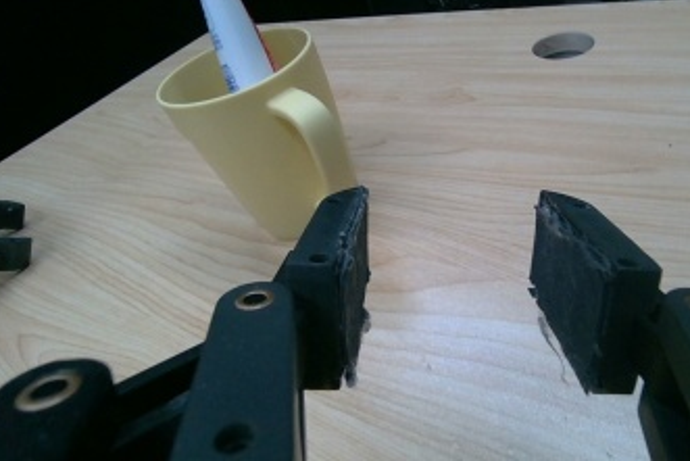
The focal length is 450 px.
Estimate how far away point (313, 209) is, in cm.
26.2
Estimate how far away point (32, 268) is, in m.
0.331
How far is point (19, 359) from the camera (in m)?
0.262
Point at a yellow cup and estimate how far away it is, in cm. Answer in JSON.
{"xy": [265, 132], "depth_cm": 22.0}
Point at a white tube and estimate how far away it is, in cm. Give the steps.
Position in the image: (240, 49)
Endpoints: (208, 28), (246, 15)
Span in pixels = √((246 − 208)² + (28 − 15)²) = 40 px
Actual span ≈ 2.0 cm
Distance from the camera = focal length × actual span ÷ span in pixels = 450 × 2.0 ÷ 40 = 22.5 cm
